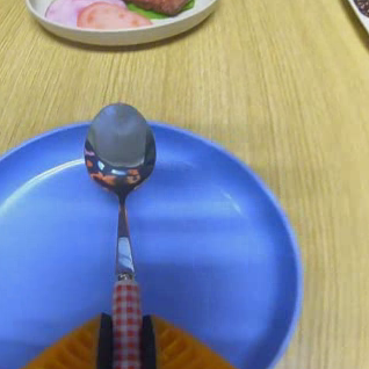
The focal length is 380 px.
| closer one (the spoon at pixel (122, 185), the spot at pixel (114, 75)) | the spoon at pixel (122, 185) |
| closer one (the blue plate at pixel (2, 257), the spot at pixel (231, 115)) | the blue plate at pixel (2, 257) |
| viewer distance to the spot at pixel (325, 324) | 20.2 centimeters |
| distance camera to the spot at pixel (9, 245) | 20.7 centimeters |
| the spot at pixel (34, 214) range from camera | 21.8 centimeters |
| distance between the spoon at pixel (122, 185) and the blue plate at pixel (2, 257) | 9.1 centimeters |
